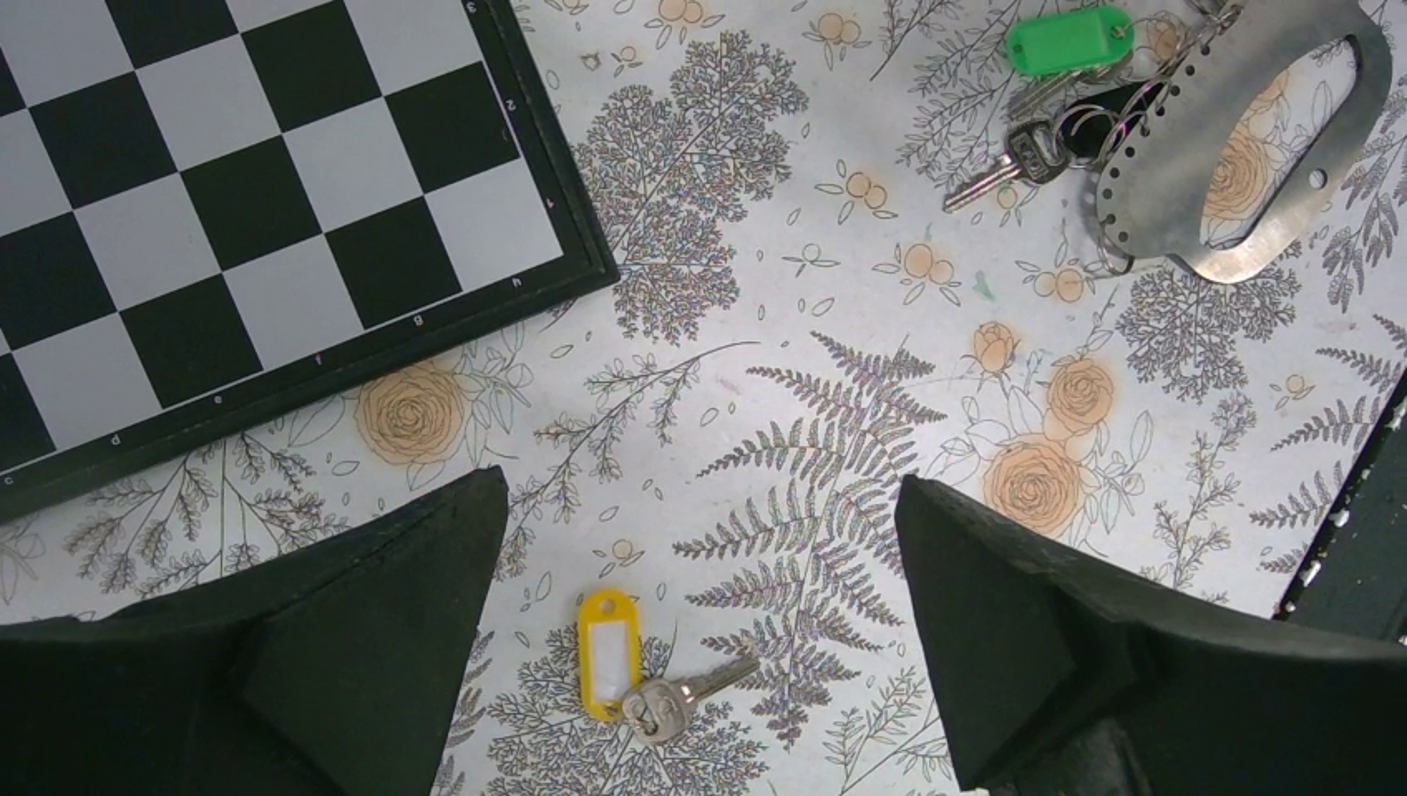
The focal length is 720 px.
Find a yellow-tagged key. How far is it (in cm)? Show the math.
Position in the image: (608, 652)
Edges: (605, 590), (613, 720)
Span in the image = √((613 - 605)² + (720 - 590)²) = 130 px
True span ≈ 4.8 cm
Distance from the camera = focal length · true span / span in the image = 720 · 4.8 / 130 = 26.6 cm
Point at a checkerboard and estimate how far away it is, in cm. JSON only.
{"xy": [251, 218], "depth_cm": 23.5}
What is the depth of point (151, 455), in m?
0.235
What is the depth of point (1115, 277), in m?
0.277
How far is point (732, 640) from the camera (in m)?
0.269
